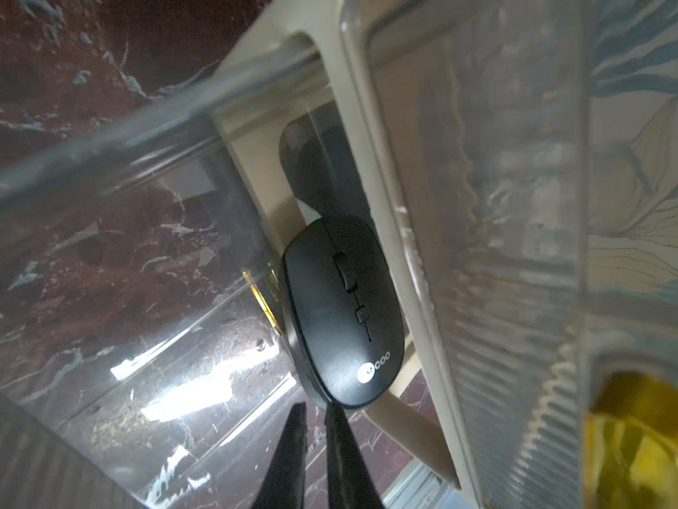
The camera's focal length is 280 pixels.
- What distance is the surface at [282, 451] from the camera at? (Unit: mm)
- Roughly 71 millimetres.
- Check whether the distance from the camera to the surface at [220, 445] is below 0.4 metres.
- yep
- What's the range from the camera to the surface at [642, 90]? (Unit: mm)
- Maybe 56 millimetres.
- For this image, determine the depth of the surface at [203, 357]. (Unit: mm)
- Approximately 204 millimetres.
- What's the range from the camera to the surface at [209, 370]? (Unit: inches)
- Maybe 8.2 inches.
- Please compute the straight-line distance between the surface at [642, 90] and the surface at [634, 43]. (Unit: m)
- Around 0.008 metres.
